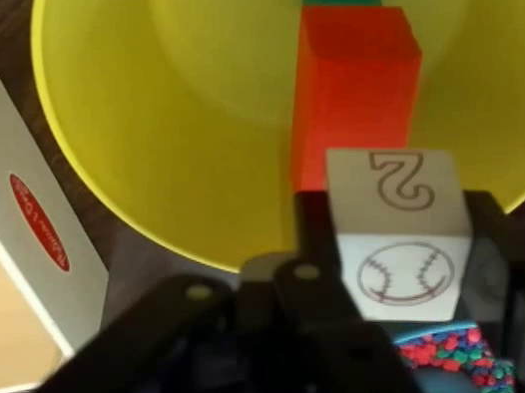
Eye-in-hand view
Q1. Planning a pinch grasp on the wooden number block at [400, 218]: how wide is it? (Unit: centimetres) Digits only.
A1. 2.8

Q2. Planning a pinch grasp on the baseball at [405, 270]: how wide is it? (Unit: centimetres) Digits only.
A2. 2.1

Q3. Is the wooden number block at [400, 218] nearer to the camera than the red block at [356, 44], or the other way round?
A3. wooden number block

